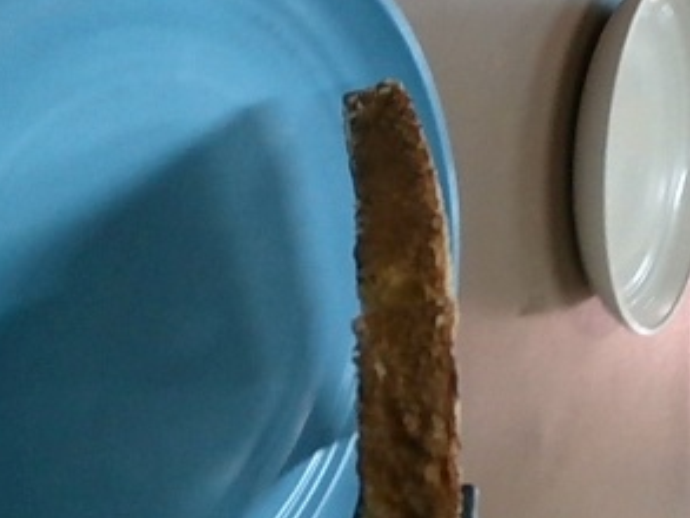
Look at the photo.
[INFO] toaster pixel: No toaster in this image.
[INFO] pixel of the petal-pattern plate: Can't see any petal-pattern plate.
